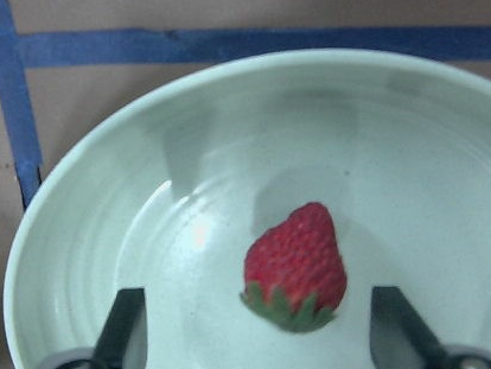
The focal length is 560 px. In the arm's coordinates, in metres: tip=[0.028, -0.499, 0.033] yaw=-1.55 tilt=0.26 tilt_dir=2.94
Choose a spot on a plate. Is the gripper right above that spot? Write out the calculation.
Plate: at (453, 186)
Where the gripper would land: (260, 281)
Error right in the image: about 0.057 m
Error up in the image: about 0.029 m
Image right, in the arm's axes = (cos(yaw), sin(yaw)) = (cos(-1.55), sin(-1.55)) = (0.021, -1.000)
Image up, in the arm's axes = (-sin(yaw), cos(yaw)) = (1.000, 0.021)
Move = error right * image right + error up * image up = 0.057 * (0.021, -1.000) + 0.029 * (1.000, 0.021) = (0.030, -0.056) m
New position = tip + move = (0.028, -0.499) + (0.030, -0.056) = (0.058, -0.555) m
Distance to move = sqrt(0.030^2 + (-0.056)^2) = 0.064 m
Lined up (within 0.02 m)? 0.064 >= 0.02, so no
